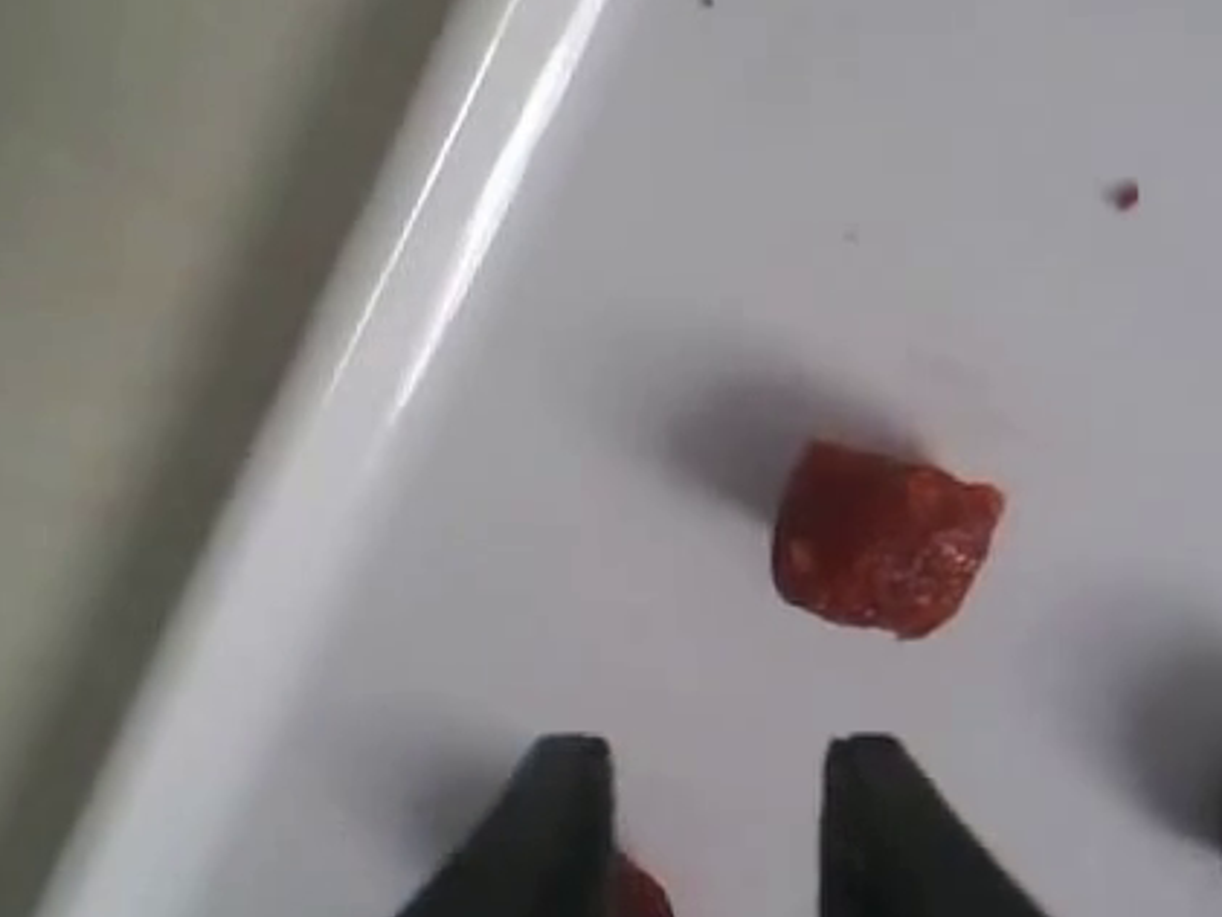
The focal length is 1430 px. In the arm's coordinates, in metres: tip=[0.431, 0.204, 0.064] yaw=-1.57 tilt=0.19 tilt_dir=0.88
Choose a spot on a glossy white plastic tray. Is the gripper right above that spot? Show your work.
Glossy white plastic tray: at (782, 108)
Going straight down, the gripper lands at: (777, 580)
Error right in the image ≈ -0.003 m
Error up in the image ≈ 0.059 m
Image right, in the arm's axes = (cos(yaw), sin(yaw)) = (cos(-1.57), sin(-1.57)) = (0.001, -1.000)
Image up, in the arm's axes = (-sin(yaw), cos(yaw)) = (1.000, 0.001)
Move = error right × image right + error up × image up = -0.003 × (0.001, -1.000) + 0.059 × (1.000, 0.001) = (0.059, 0.003) m
Target = tip + move = (0.431, 0.204) + (0.059, 0.003) = (0.490, 0.207) m
Length of the move = √(0.059² + 0.003²) = 0.059 m
Lined up (within 0.02 m)? 0.059 ≥ 0.02, so no
